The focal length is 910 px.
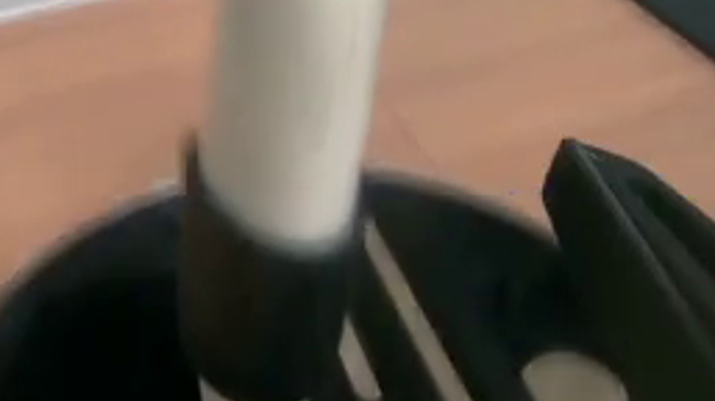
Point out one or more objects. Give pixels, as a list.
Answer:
- white-handled utensil (293, 68)

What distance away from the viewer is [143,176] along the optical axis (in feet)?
1.601

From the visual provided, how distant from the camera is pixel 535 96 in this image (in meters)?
0.588

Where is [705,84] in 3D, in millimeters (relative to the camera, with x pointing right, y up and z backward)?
(207, 70, -612)

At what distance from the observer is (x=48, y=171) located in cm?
48.3

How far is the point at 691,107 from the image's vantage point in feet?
1.952

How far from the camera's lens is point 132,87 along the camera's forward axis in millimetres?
548

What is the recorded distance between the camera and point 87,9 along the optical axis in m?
0.613

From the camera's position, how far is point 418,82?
585mm

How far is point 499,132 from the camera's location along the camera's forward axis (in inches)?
21.93

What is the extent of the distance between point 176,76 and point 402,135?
0.473ft

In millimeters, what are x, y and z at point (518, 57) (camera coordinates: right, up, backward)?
(99, 92, -617)
